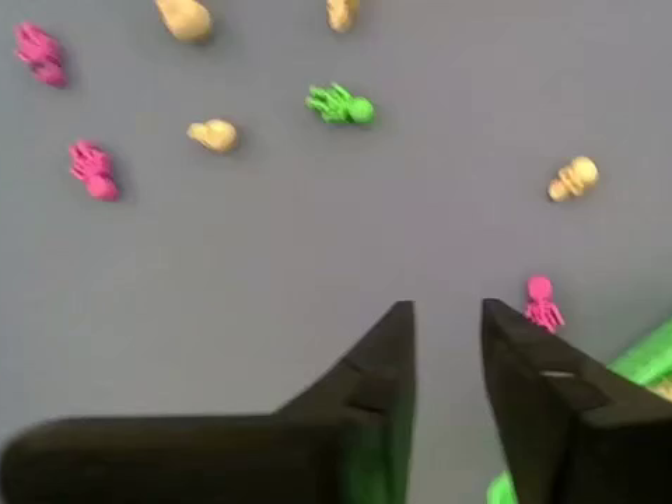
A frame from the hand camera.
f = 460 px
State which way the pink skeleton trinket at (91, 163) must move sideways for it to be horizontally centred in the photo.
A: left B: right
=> B
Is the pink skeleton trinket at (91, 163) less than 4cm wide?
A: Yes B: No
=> A
